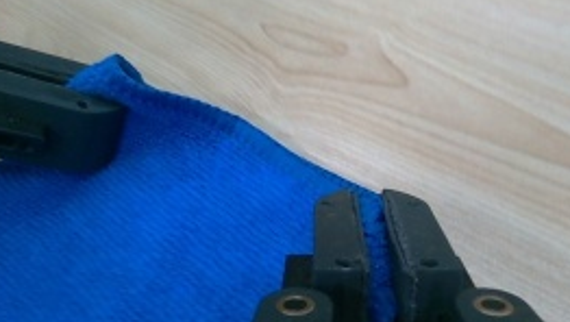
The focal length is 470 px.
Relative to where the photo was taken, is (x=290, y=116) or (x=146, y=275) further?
(x=290, y=116)

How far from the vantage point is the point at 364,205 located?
0.359ft

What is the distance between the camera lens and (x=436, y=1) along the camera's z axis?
0.542 feet

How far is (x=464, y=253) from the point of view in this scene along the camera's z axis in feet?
0.373

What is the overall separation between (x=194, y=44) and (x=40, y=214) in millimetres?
83

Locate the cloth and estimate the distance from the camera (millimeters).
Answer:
(118, 277), 113 millimeters

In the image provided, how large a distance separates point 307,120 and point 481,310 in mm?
94

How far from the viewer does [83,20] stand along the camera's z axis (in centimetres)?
20.8

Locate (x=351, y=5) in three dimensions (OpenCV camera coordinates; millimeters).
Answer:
(25, -56, 174)

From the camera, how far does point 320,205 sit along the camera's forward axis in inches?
3.73

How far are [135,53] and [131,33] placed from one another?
0.012 metres

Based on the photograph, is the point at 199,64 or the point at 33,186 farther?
the point at 199,64

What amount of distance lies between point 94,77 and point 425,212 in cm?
9.5

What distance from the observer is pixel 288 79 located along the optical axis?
16.1cm

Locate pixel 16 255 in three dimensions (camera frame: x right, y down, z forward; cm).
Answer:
(-6.8, 2.4, 12.4)

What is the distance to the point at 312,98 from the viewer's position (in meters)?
0.154

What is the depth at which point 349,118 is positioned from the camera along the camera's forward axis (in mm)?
146

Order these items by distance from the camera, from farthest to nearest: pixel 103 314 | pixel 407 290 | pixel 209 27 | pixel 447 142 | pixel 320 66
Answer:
pixel 209 27, pixel 320 66, pixel 447 142, pixel 103 314, pixel 407 290
